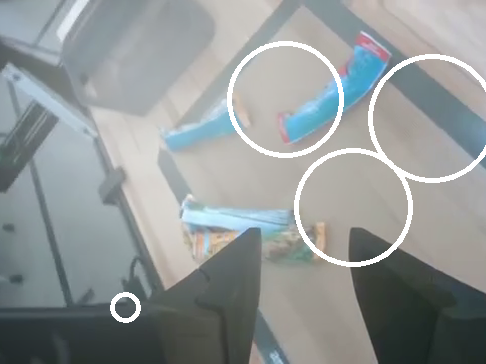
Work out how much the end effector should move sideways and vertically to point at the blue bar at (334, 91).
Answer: Slide 4.5 cm to the right and 2.9 cm up.
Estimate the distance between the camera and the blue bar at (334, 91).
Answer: I'd estimate 31.0 cm.
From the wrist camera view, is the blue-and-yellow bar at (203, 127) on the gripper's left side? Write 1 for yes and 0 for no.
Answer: 1
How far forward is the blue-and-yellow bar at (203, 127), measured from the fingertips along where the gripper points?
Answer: Around 28.7 cm to go.
